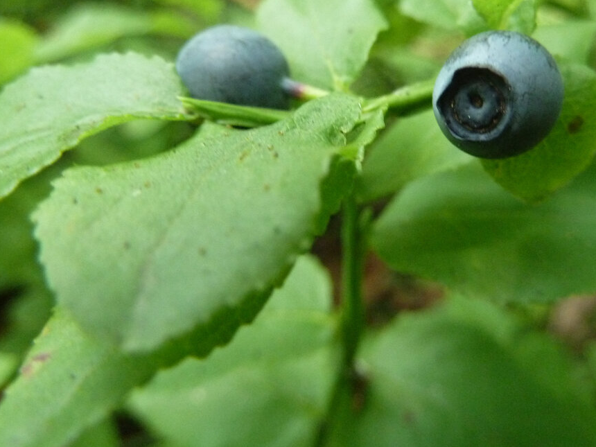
[INFO] the small green stem seen at column 352, row 284 camera depth: 62 millimetres
[INFO] measured depth of the blueberry with calyx crown: 42 millimetres
[INFO] the green leaf seen at column 551, row 234 distance to camera: 57 millimetres
